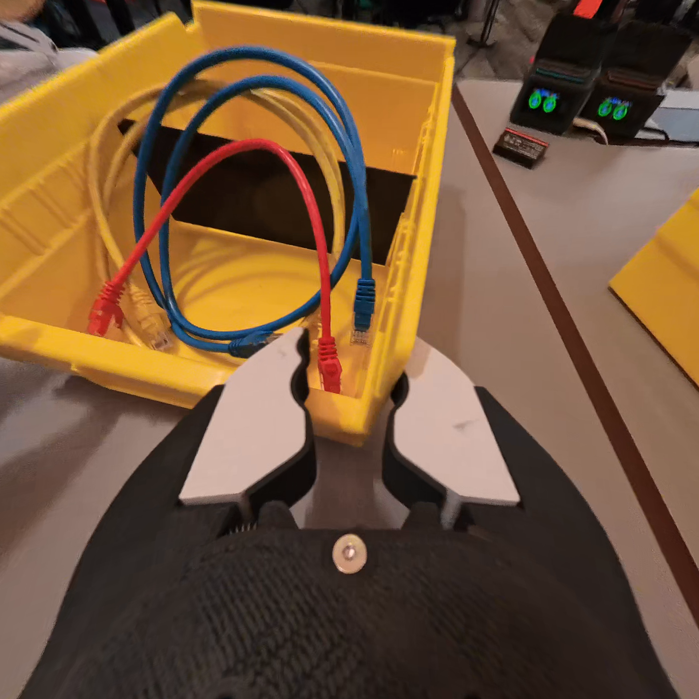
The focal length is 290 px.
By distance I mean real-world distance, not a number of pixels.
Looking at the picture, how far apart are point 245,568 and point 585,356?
25.7 cm

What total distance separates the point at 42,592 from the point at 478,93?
0.66m

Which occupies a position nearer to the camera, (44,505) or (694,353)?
(44,505)

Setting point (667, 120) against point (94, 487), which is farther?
point (667, 120)

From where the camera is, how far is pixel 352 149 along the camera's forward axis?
142mm

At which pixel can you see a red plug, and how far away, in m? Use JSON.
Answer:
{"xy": [329, 363], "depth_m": 0.153}

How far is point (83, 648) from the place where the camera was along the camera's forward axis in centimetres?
4.3

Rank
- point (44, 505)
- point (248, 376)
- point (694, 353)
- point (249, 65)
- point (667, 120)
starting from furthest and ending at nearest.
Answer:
point (667, 120), point (249, 65), point (694, 353), point (44, 505), point (248, 376)

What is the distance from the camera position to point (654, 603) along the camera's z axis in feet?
0.48

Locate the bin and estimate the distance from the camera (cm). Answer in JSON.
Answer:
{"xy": [340, 34], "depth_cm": 23.0}

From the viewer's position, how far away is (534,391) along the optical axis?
19.9cm

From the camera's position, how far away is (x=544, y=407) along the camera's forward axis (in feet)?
0.64

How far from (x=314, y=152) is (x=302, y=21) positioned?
156 mm

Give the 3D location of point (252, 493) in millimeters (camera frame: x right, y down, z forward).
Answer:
(-21, 31, 63)

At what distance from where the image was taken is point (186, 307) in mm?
213

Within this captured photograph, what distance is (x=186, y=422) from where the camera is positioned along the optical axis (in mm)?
79

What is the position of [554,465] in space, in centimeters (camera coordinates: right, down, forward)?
(4.8, 2.7, 6.9)

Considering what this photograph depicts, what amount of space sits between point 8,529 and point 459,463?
217 millimetres

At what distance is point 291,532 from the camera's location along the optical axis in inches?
2.07
